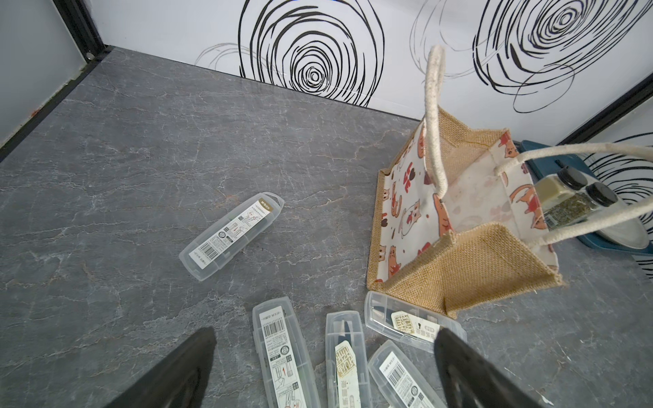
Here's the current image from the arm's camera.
- greater camera distance (the point at (382, 188), the point at (79, 268)): point at (382, 188)
- distance from camera to the point at (273, 317) (mm): 243
- depth to the point at (306, 352) (mm): 242
- the point at (567, 54) vs the point at (199, 305) nearer camera: point at (199, 305)
